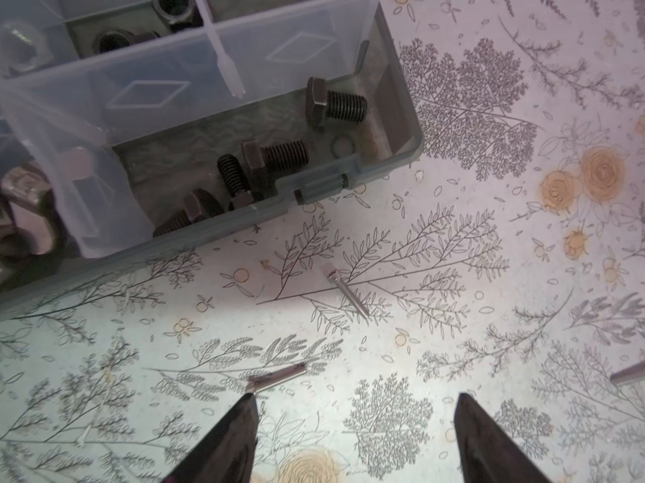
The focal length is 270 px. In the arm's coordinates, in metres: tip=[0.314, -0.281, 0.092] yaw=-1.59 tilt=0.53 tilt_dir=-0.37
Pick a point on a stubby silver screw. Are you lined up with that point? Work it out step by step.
Stubby silver screw: pixel (276, 377)
Going straight down, the gripper lands at: (335, 339)
Offset right in the picture ~ -0.036 m
Offset up in the picture ~ -0.020 m
Picture right, in the arm's axes = (cos(yaw), sin(yaw)) = (cos(-1.59), sin(-1.59)) = (-0.019, -1.000)
Picture up, in the arm's axes = (-sin(yaw), cos(yaw)) = (1.000, -0.019)
Move = offset right * picture right + offset up * picture up = -0.036 * (-0.019, -1.000) + (-0.020) * (1.000, -0.019) = (-0.019, 0.036) m
Goal = tip + move = (0.314, -0.281) + (-0.019, 0.036) = (0.295, -0.245) m
Distance to move = sqrt((-0.019)**2 + 0.036**2) = 0.041 m
Lined up (within 0.02 m)? 0.041 >= 0.02, so no
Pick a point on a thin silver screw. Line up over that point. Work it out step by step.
Thin silver screw: pixel (356, 302)
Going straight down, the gripper lands at: (335, 339)
Offset right in the picture ~ 0.012 m
Offset up in the picture ~ 0.021 m
Picture right, in the arm's axes = (cos(yaw), sin(yaw)) = (cos(-1.59), sin(-1.59)) = (-0.019, -1.000)
Picture up, in the arm's axes = (-sin(yaw), cos(yaw)) = (1.000, -0.019)
Move = offset right * picture right + offset up * picture up = 0.012 * (-0.019, -1.000) + 0.021 * (1.000, -0.019) = (0.021, -0.012) m
Goal = tip + move = (0.314, -0.281) + (0.021, -0.012) = (0.335, -0.293) m
Distance to move = sqrt(0.021**2 + (-0.012)**2) = 0.024 m
Lined up before moving (within 0.02 m)? 0.024 >= 0.02, so no
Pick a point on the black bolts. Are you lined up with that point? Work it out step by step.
Black bolts: pixel (337, 106)
Going straight down, the gripper lands at: (335, 339)
Offset right in the picture ~ 0.000 m
Offset up in the picture ~ 0.128 m
Picture right, in the arm's axes = (cos(yaw), sin(yaw)) = (cos(-1.59), sin(-1.59)) = (-0.019, -1.000)
Picture up, in the arm's axes = (-sin(yaw), cos(yaw)) = (1.000, -0.019)
Move = offset right * picture right + offset up * picture up = 0.000 * (-0.019, -1.000) + 0.128 * (1.000, -0.019) = (0.128, -0.002) m
Goal = tip + move = (0.314, -0.281) + (0.128, -0.002) = (0.442, -0.283) m
Distance to move = sqrt(0.128**2 + (-0.002)**2) = 0.128 m
Lined up (within 0.02 m)? 0.128 >= 0.02, so no
